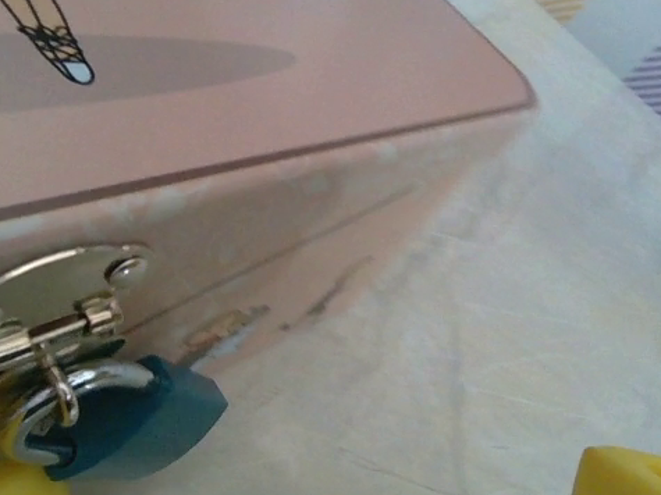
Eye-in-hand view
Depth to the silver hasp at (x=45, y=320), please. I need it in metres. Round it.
0.06 metres

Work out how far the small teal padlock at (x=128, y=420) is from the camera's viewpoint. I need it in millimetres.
81 millimetres

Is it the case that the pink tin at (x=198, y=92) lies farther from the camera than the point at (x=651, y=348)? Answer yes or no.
no

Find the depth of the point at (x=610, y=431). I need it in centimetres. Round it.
20 centimetres

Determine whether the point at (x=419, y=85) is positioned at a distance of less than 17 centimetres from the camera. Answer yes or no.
yes

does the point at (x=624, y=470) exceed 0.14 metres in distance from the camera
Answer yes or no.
no

